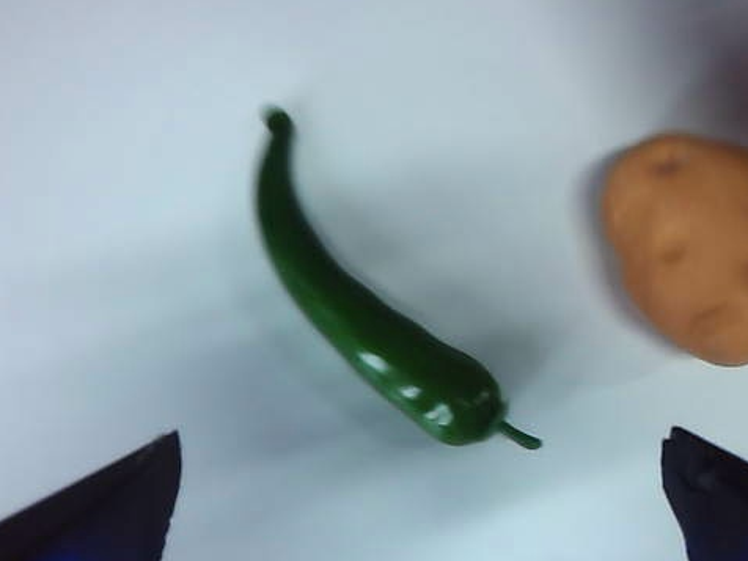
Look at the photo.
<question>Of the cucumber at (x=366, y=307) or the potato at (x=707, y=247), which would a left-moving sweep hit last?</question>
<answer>the cucumber</answer>
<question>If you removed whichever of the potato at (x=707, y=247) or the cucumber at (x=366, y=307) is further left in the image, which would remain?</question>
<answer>the potato</answer>
